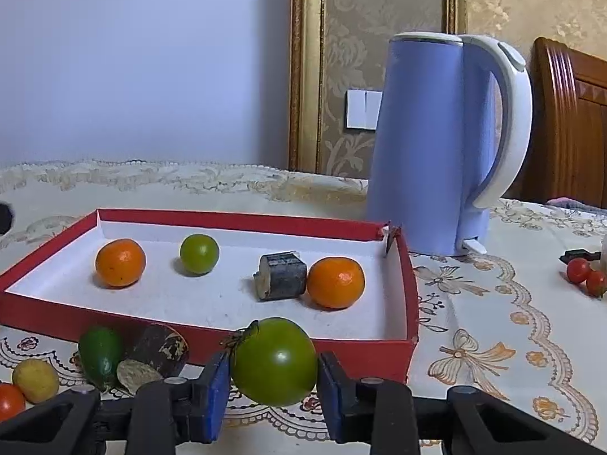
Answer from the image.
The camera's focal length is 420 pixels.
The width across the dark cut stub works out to 1.7 in.
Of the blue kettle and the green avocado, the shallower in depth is the green avocado.
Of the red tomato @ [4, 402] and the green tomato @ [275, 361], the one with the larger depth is the red tomato.
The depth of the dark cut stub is 12.5 in.
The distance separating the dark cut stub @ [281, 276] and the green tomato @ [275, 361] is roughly 7.4 in.
